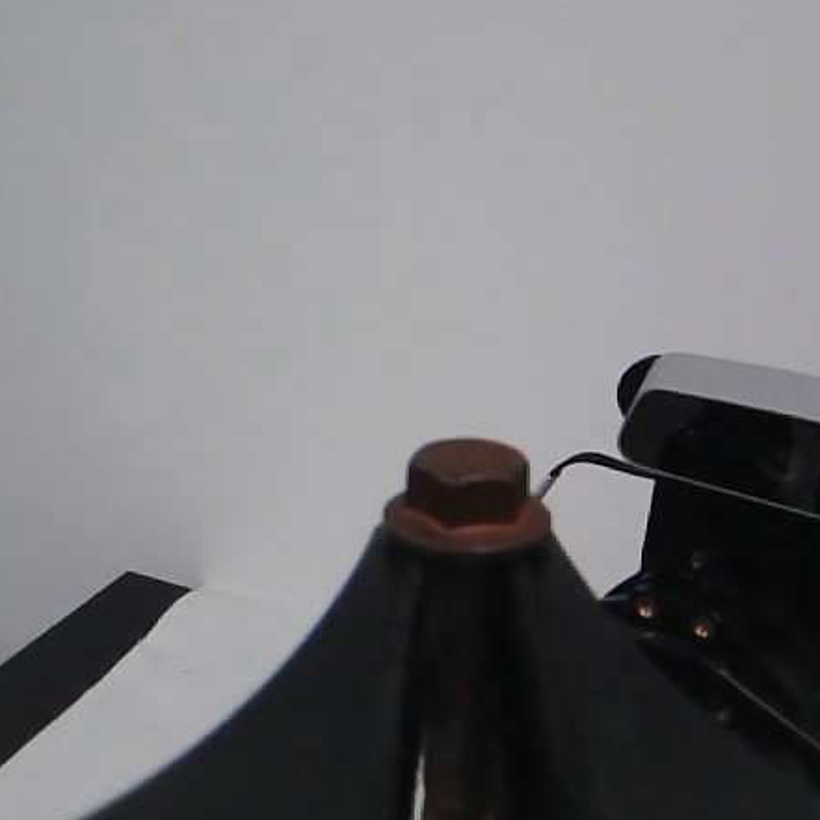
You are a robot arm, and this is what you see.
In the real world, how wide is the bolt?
About 1.4cm.

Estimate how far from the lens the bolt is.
About 9.9cm.

